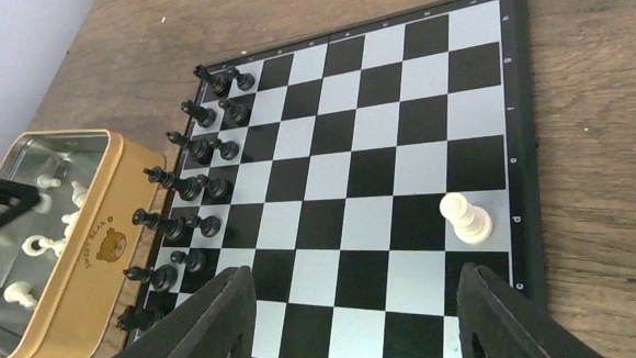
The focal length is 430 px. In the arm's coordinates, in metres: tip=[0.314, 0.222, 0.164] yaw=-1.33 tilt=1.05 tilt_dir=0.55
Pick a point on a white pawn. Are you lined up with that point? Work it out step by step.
White pawn: pixel (472, 221)
Going straight down, the gripper lands at: (499, 345)
Offset right in the image ≈ 0.003 m
Offset up in the image ≈ 0.052 m
Image right, in the arm's axes = (cos(yaw), sin(yaw)) = (cos(-1.33), sin(-1.33)) = (0.238, -0.971)
Image up, in the arm's axes = (-sin(yaw), cos(yaw)) = (0.971, 0.238)
Move = offset right × image right + offset up × image up = 0.003 × (0.238, -0.971) + 0.052 × (0.971, 0.238) = (0.051, 0.009) m
Target = tip + move = (0.314, 0.222) + (0.051, 0.009) = (0.365, 0.231) m
Length of the move = √(0.051² + 0.009²) = 0.052 m
Lined up (within 0.02 m)? 0.052 ≥ 0.02, so no
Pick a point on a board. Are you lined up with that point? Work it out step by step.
Board: pixel (396, 111)
Going straight down, the gripper lands at: (499, 345)
Offset right in the image ≈ -0.038 m
Offset up in the image ≈ 0.136 m
Image right, in the arm's axes = (cos(yaw), sin(yaw)) = (cos(-1.33), sin(-1.33)) = (0.238, -0.971)
Image up, in the arm's axes = (-sin(yaw), cos(yaw)) = (0.971, 0.238)
Move = offset right × image right + offset up × image up = -0.038 × (0.238, -0.971) + 0.136 × (0.971, 0.238) = (0.123, 0.069) m
Target = tip + move = (0.314, 0.222) + (0.123, 0.069) = (0.437, 0.291) m
Length of the move = √(0.123² + 0.069²) = 0.141 m
Lined up (within 0.02 m)? 0.141 ≥ 0.02, so no
